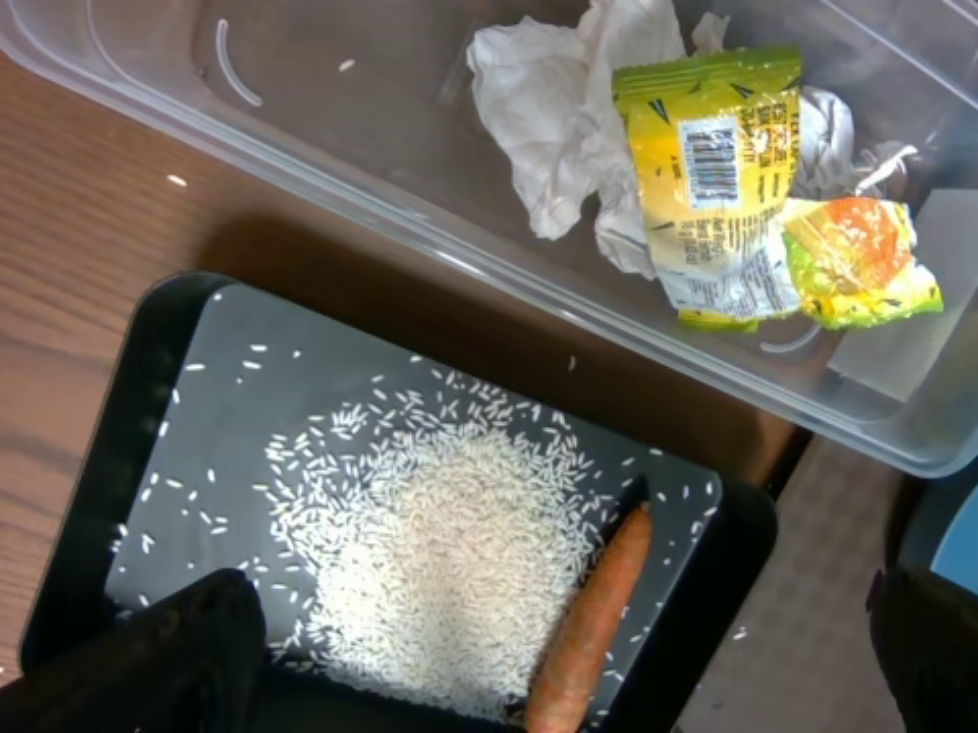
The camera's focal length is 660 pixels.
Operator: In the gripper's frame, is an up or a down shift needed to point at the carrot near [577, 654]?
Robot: In the tool frame, the vertical direction toward the carrot near [577, 654] is down.
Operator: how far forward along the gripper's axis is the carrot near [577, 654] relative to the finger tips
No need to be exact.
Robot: About 15 centimetres, forward only.
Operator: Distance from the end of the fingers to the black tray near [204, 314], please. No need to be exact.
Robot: The fingertips are 23 centimetres from the black tray near [204, 314].
